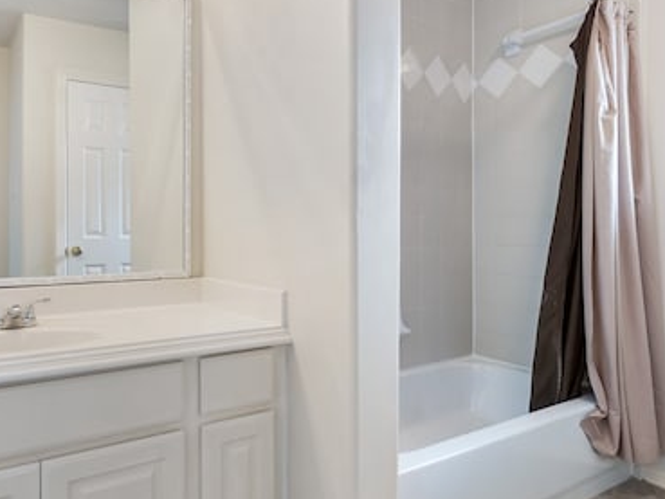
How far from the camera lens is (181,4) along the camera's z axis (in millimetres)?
1803

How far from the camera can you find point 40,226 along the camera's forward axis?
154 cm

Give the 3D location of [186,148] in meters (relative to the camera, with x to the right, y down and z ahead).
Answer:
(-0.55, -0.38, 1.83)

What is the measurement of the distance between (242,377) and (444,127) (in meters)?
1.97

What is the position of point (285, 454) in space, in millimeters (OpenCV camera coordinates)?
(-150, 605, 1558)

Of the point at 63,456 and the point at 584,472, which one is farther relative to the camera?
the point at 584,472

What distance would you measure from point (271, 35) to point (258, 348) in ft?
3.09

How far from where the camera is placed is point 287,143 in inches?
58.9

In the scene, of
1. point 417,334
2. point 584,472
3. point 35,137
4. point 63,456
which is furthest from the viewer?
point 417,334

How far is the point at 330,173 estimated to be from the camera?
4.51 ft

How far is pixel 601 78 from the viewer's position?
7.45ft

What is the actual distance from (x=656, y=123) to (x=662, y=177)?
22 centimetres

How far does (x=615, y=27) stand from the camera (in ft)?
7.59

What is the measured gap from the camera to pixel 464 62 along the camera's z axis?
9.77ft

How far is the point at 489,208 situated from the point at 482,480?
158 cm

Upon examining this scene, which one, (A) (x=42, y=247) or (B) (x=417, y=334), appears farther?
(B) (x=417, y=334)

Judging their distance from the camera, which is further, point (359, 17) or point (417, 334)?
point (417, 334)

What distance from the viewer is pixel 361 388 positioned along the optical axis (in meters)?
1.38

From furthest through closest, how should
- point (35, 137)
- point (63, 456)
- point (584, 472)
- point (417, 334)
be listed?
point (417, 334) → point (584, 472) → point (35, 137) → point (63, 456)

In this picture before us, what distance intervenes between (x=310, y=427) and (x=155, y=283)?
2.43 ft

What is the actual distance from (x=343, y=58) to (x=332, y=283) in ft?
1.90

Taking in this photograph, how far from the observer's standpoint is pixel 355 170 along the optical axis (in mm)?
1326

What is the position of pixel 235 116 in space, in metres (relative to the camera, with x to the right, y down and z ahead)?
(-0.34, -0.45, 1.70)
